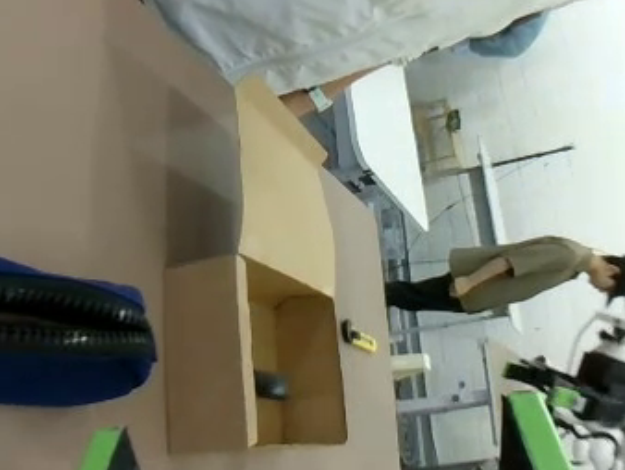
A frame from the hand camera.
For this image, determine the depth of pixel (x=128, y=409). 55.4 cm
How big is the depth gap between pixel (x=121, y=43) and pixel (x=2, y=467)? 23.2 cm
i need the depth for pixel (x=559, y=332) 399.1 cm
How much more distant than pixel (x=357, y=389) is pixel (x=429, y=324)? 323.5 cm
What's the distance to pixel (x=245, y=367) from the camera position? 58.9 cm
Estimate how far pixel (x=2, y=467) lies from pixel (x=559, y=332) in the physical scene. 401.9 cm
